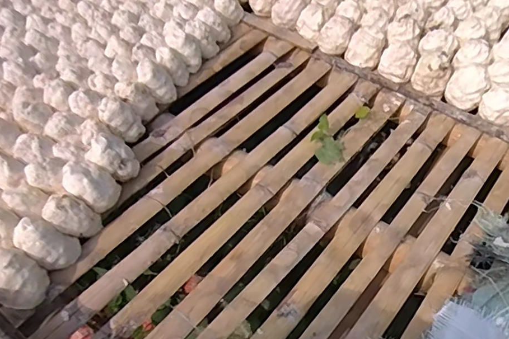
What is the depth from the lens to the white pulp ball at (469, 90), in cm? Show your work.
Edge pixels: (481, 64), (456, 106)
Actual size across the view ~ 11.5 cm
Size in pixels = sqrt((481 - 456)**2 + (106 - 64)**2) = 49 px
Focal length ~ 430 px
Distance from the camera = focal length * actual size / size in pixels = 430 * 11.5 / 49 = 100.9 cm
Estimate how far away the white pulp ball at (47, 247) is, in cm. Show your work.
Edge pixels: (14, 227), (75, 261)
Actual size across the view ~ 11.6 cm
Size in pixels = sqrt((75 - 14)**2 + (261 - 227)**2) = 70 px
Distance from the camera = focal length * actual size / size in pixels = 430 * 11.6 / 70 = 71.3 cm
